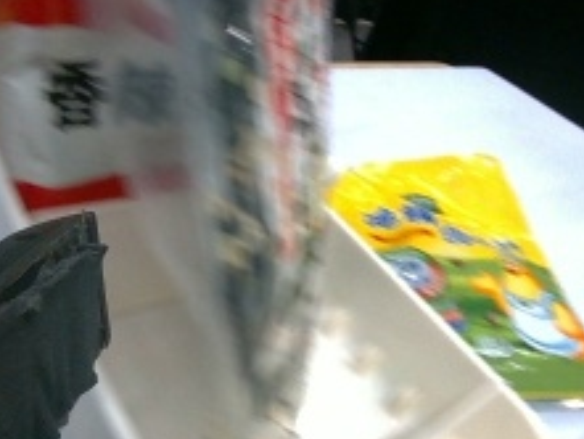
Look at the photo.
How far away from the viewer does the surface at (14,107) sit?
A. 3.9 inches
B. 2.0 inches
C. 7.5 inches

C

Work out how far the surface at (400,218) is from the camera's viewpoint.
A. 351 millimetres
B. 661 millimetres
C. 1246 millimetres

A

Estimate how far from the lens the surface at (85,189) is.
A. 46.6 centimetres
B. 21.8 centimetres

B

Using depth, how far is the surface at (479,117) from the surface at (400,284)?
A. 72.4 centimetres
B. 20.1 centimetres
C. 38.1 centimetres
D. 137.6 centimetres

C

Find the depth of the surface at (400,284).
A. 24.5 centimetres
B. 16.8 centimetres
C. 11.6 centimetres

A

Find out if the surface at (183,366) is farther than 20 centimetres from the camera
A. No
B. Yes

B

